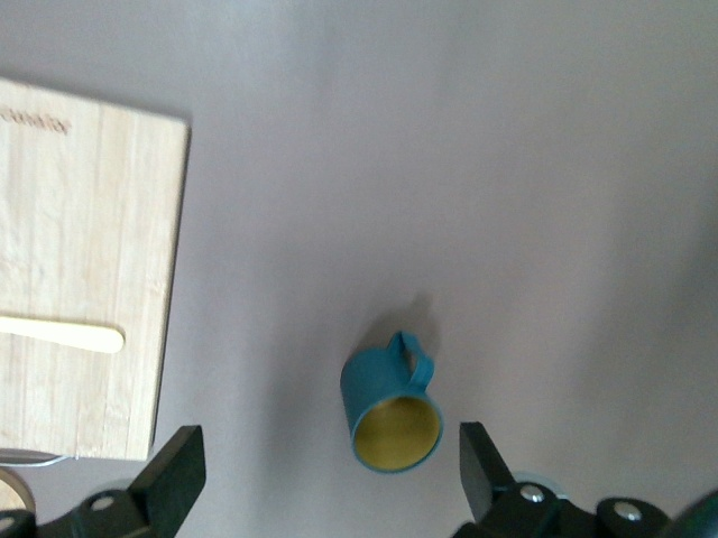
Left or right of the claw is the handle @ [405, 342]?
right
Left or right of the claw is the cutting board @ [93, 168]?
left
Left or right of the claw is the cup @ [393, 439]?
right
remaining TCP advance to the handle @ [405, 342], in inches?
9 in
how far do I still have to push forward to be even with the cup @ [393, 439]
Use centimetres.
23 cm
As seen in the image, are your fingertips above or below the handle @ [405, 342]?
below
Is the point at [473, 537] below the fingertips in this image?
yep
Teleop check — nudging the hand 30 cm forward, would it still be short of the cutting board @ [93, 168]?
nope
